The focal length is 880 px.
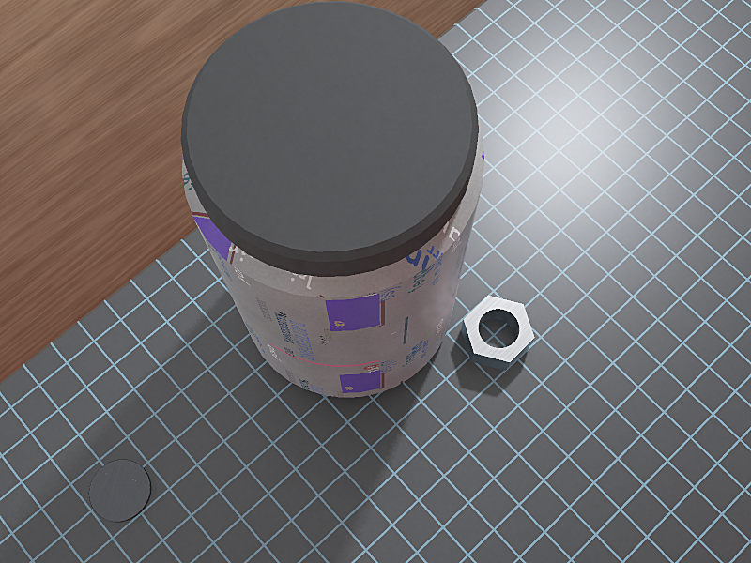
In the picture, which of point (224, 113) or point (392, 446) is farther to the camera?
point (392, 446)

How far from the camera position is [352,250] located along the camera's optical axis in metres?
0.23

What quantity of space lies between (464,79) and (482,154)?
2.4 centimetres

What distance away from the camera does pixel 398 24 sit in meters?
0.25

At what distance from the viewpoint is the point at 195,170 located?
9.21 inches

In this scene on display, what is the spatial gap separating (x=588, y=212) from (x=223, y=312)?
16.6 centimetres

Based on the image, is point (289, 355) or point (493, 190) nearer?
point (289, 355)

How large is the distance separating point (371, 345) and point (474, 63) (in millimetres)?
185

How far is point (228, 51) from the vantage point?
24.7cm

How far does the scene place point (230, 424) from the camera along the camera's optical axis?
36.0cm

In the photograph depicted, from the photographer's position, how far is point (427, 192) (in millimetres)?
231

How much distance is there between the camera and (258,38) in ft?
0.81

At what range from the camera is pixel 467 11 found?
3.284 ft

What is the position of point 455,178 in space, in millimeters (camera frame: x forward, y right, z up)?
(232, 21, 27)

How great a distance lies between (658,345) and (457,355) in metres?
0.09

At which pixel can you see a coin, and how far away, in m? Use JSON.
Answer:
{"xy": [120, 491], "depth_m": 0.349}

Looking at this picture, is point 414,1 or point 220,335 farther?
point 414,1

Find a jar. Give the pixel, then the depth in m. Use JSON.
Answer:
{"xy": [336, 189], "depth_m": 0.232}

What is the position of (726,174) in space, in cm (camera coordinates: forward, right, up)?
(39.8, 15.8, 4.9)
